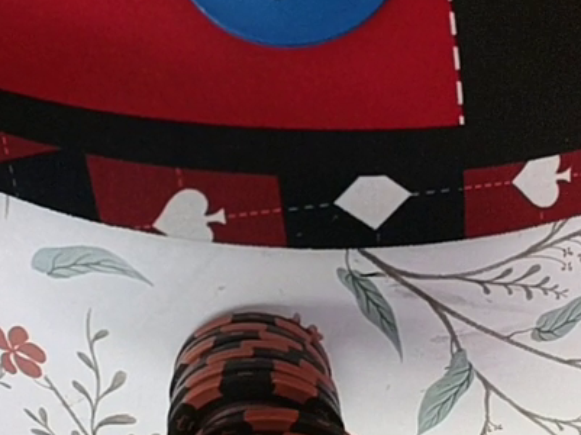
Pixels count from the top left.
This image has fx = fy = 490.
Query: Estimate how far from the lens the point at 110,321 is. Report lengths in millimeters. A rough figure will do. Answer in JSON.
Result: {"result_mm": 119}
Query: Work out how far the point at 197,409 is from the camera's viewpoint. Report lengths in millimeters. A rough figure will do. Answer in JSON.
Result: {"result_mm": 94}
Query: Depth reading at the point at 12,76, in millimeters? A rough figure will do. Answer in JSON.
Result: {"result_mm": 97}
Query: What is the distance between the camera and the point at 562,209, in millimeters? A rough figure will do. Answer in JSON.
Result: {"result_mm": 110}
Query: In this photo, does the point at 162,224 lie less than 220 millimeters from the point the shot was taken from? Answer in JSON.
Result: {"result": true}
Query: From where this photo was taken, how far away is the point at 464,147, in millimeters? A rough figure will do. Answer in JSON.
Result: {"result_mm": 105}
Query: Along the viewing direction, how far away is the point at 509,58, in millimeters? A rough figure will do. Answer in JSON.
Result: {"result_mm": 100}
